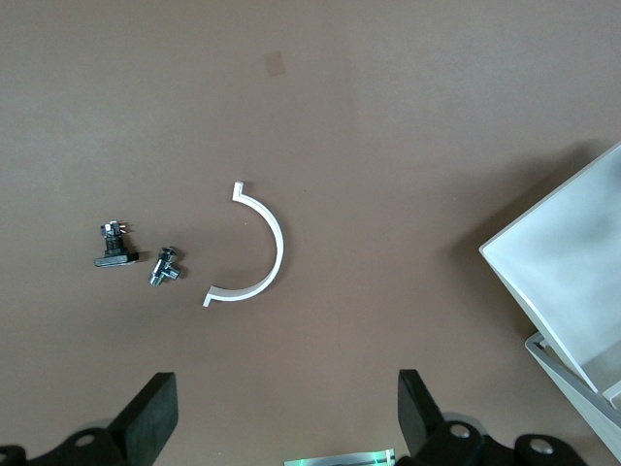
i need the depth for the spot at pixel (x=314, y=99)
A: 280 millimeters B: 957 millimeters C: 1771 millimeters D: 518 millimeters
D: 518 millimeters
Distance of the spot at pixel (x=224, y=317) from the lens?
A: 5778 millimeters B: 2705 millimeters C: 593 millimeters D: 1267 millimeters
C: 593 millimeters
Of the spot at pixel (x=459, y=433) and the spot at pixel (x=192, y=81), which lies nearer to the camera?
A: the spot at pixel (x=192, y=81) B: the spot at pixel (x=459, y=433)
B: the spot at pixel (x=459, y=433)
How far away does the spot at pixel (x=516, y=131) sit from the point where this was shot?
A: 526 millimeters B: 273 millimeters C: 74 millimeters D: 142 millimeters
A: 526 millimeters
From where the camera stands, is the spot at pixel (x=560, y=405) or the spot at pixel (x=431, y=25) closer?
A: the spot at pixel (x=560, y=405) B: the spot at pixel (x=431, y=25)
B: the spot at pixel (x=431, y=25)
Find the distance between the spot at pixel (x=314, y=99) and the spot at pixel (x=431, y=25).
A: 388 millimeters B: 181 millimeters C: 833 millimeters
B: 181 millimeters
